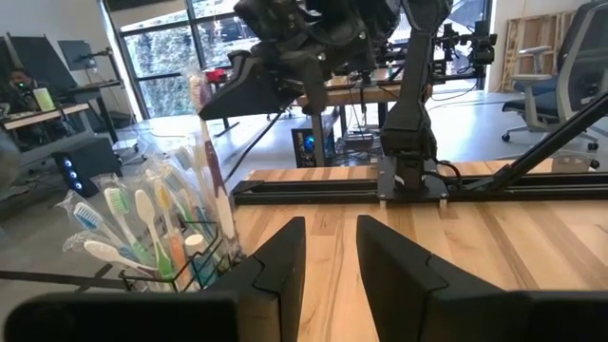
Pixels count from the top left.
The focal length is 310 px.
What forward distance along the gripper's pointing direction separates the fingertips from the toothbrush at pixel [144, 205]? Roughly is fine. -> About 18 centimetres
Is the toothbrush at pixel [144, 205] sitting left or right of the fingertips? -> Left
